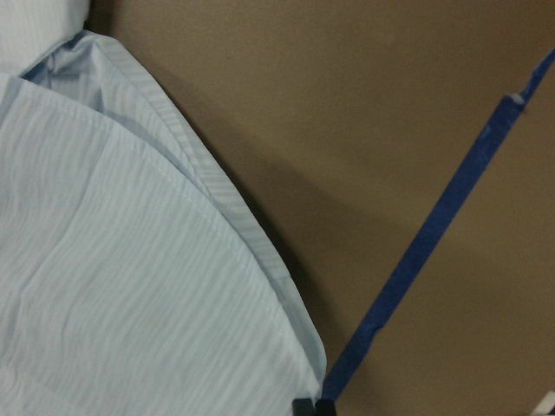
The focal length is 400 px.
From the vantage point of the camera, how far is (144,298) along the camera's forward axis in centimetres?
20.5

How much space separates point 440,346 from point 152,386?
0.142 meters

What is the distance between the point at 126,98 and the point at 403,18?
141 mm

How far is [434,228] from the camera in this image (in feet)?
0.604

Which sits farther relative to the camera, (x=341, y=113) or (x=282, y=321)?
(x=341, y=113)

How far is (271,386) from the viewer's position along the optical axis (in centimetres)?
16.8

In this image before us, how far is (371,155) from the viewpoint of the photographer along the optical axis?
7.39 inches

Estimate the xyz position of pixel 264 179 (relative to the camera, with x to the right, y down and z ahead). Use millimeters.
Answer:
(-7, -13, 200)

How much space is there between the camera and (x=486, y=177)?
178 mm

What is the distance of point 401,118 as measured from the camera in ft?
0.603

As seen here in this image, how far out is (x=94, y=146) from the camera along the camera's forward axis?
21.2 centimetres

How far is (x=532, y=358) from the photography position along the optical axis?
179mm

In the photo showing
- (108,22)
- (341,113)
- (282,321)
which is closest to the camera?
(282,321)

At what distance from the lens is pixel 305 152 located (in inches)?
7.64

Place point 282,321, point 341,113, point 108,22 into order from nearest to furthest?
point 282,321
point 341,113
point 108,22

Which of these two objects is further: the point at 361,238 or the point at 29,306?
the point at 29,306

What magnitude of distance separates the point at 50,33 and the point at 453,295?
9.75 inches

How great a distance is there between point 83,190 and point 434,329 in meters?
0.192

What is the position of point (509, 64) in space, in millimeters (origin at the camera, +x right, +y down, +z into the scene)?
(100, -61, 172)

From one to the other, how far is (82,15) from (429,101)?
184mm

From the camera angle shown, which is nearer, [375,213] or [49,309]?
[375,213]

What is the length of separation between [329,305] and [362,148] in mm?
78

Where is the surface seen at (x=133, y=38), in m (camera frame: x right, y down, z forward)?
(-0.076, -0.088, 0.208)
